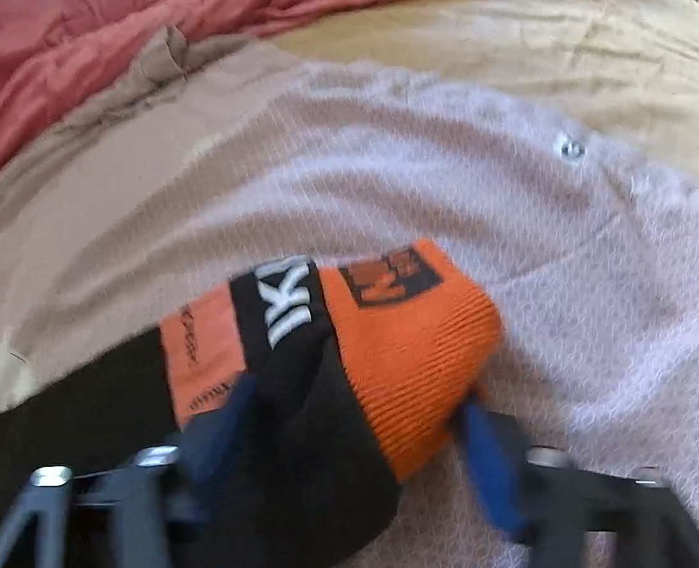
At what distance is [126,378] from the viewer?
143 mm

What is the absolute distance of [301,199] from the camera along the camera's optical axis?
17.0cm

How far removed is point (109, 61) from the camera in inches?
11.78

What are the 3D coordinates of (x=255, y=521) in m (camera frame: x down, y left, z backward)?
(0.068, 0.027, -0.093)

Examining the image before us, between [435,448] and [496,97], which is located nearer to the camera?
[435,448]

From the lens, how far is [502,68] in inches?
8.57

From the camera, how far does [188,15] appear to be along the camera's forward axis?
1.034 feet

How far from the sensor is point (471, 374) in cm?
10.6

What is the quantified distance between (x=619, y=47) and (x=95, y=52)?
50.1 cm

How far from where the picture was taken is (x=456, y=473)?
104 mm

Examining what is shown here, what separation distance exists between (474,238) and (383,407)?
78 mm

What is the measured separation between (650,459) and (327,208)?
0.16 metres

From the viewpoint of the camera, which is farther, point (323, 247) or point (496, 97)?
point (496, 97)

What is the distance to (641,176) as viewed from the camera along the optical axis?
0.435ft

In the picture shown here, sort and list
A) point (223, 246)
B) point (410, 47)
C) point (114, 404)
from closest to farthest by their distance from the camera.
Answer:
point (114, 404) → point (223, 246) → point (410, 47)

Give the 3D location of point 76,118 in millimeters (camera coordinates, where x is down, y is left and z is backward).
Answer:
(-174, 288, -306)

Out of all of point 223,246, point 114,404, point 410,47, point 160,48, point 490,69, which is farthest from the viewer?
point 160,48

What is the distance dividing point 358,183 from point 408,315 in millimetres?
77

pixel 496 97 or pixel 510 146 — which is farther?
pixel 496 97

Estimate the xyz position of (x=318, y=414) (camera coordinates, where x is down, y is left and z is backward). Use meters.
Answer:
(0.036, 0.009, -0.102)

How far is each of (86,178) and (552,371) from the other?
0.34 meters

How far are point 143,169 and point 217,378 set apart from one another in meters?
0.19

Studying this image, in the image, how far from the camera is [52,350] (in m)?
0.16
